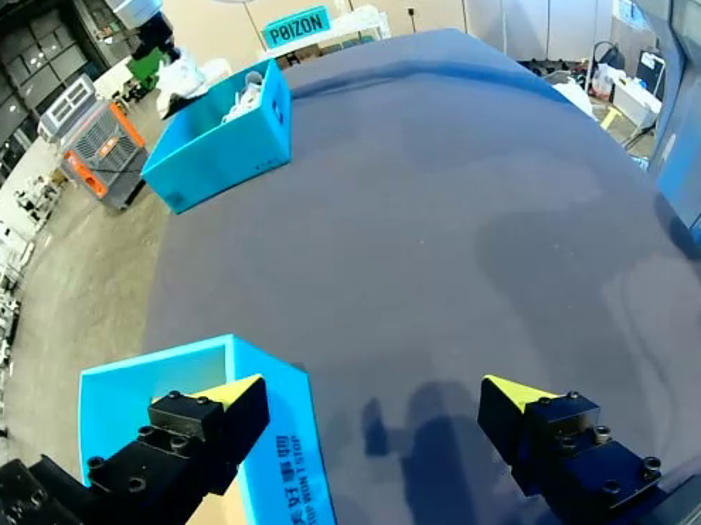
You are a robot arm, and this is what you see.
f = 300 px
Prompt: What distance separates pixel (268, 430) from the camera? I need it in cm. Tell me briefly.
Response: Looks like 21.1cm.

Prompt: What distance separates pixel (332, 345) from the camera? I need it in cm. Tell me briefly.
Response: Looks like 34.5cm.

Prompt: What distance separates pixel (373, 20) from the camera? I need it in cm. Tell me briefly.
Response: Looks like 134.6cm.

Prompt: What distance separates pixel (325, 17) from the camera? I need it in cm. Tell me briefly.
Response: Looks like 133.7cm.

